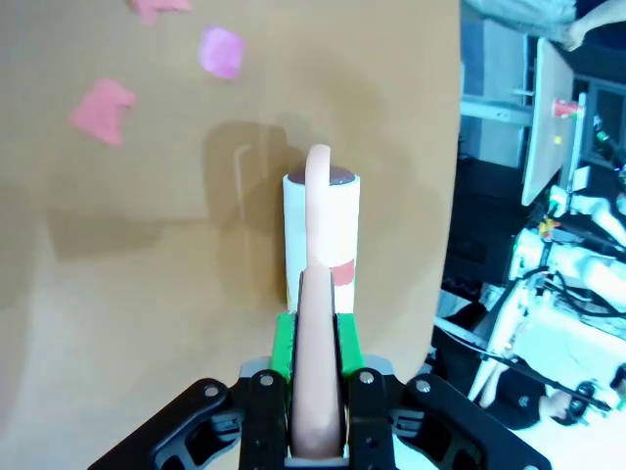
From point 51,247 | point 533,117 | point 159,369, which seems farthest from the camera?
point 533,117

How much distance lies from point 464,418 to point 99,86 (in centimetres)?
18.5

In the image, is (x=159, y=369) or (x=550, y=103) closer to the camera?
(x=159, y=369)

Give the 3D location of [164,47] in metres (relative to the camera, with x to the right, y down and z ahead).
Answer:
(-0.070, -0.092, 0.142)

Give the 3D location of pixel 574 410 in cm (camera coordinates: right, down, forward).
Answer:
(111.0, 71.7, 107.9)

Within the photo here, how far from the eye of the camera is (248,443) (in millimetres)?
80

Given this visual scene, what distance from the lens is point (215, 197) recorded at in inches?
7.48

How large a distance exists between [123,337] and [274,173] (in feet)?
0.429

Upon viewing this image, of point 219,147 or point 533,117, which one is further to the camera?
point 533,117

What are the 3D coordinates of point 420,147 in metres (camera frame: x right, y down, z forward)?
(0.105, -0.090, 0.326)

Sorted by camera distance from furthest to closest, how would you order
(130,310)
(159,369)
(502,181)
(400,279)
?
1. (502,181)
2. (400,279)
3. (159,369)
4. (130,310)

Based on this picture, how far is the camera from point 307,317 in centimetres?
14.0

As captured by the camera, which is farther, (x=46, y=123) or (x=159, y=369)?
(x=159, y=369)

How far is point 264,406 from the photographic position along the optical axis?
9.3 centimetres

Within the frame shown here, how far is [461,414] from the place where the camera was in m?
0.087

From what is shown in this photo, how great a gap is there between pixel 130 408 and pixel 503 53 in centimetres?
351.4

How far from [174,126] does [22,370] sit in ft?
0.490

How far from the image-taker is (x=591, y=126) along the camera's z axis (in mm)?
2913

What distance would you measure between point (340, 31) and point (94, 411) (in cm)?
28.9

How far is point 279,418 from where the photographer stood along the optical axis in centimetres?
8.9

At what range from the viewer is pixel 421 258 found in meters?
0.396

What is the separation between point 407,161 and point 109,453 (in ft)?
1.023

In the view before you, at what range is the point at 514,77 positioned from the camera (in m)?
2.937
